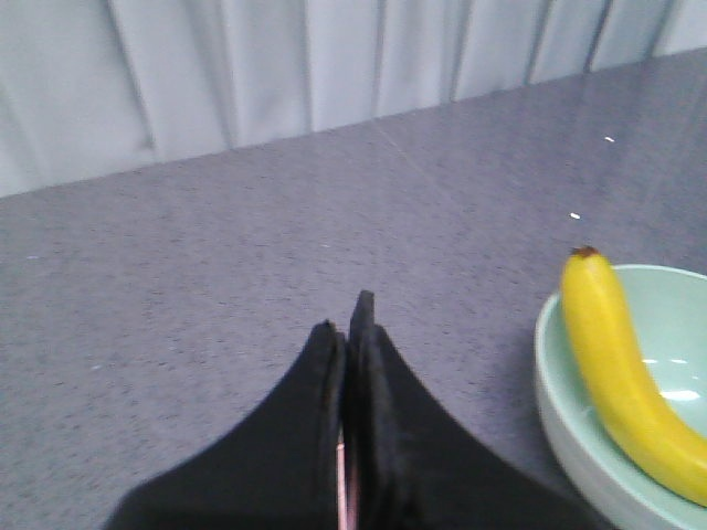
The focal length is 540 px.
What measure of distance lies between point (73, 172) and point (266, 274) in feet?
0.842

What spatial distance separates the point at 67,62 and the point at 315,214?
0.893 ft

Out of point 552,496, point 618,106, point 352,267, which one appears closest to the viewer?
point 552,496

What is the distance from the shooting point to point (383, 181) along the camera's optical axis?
0.621 m

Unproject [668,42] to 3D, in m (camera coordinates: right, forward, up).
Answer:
(0.524, 0.910, 0.330)

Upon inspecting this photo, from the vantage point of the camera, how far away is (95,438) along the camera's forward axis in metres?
0.376

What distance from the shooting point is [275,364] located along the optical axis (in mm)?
427

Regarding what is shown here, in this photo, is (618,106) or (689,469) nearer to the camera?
(689,469)

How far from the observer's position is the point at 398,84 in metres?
0.706

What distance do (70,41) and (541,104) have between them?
59.5cm

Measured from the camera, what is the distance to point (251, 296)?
480mm

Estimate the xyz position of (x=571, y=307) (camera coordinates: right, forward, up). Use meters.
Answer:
(0.138, 0.347, -0.043)

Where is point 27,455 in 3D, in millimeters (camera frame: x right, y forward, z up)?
(-219, 364, -144)

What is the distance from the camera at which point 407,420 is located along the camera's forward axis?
0.260ft

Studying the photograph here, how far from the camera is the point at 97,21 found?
499 mm

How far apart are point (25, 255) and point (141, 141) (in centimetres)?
16.7

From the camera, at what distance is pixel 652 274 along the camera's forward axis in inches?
15.31

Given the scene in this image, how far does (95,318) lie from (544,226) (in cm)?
43.8

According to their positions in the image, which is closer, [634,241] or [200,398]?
[200,398]

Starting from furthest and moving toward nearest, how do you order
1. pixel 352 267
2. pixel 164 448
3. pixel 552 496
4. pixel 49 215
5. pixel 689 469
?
pixel 49 215 > pixel 352 267 > pixel 164 448 > pixel 689 469 > pixel 552 496

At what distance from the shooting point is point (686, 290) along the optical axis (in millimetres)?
389

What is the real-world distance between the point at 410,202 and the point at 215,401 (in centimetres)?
29.9

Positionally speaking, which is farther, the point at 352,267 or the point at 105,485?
the point at 352,267
